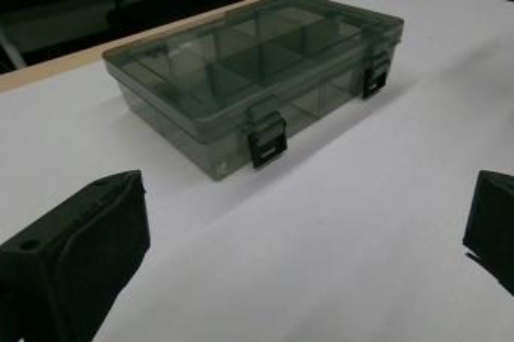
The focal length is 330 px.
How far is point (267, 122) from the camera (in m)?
0.196
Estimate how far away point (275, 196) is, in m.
0.197
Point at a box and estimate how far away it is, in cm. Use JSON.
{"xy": [258, 68], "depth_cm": 26.3}
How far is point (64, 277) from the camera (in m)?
0.060
